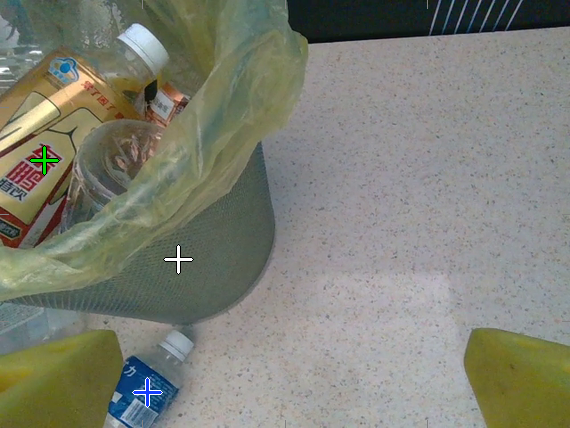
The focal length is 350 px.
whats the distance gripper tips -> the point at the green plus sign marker 180 millimetres
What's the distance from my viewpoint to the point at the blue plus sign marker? 312 millimetres
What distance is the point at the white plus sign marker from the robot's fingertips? 129 millimetres
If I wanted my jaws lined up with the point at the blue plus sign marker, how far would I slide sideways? 127 millimetres to the left
